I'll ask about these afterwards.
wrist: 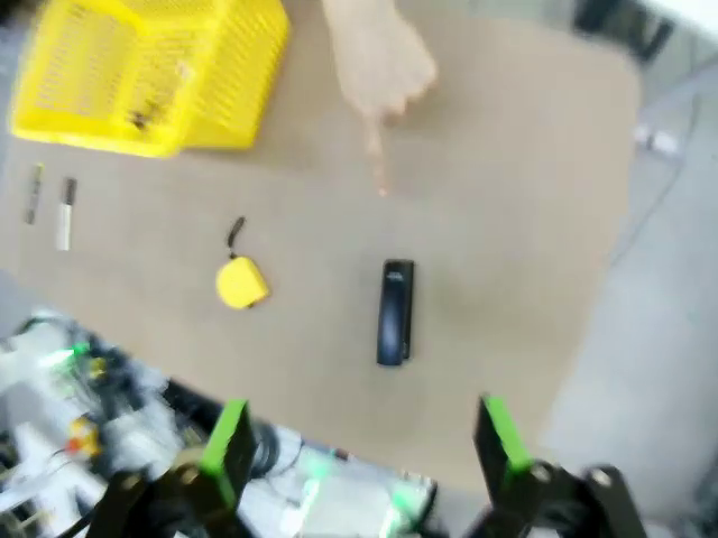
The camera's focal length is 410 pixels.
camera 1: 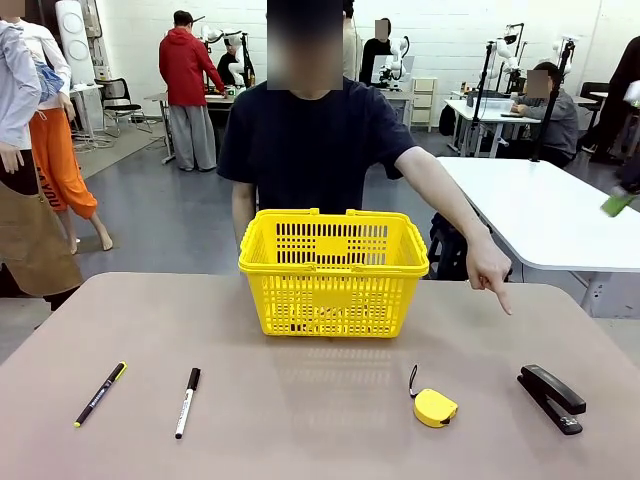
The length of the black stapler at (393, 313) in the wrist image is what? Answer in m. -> 0.115 m
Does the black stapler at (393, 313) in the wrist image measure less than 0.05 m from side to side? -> Yes
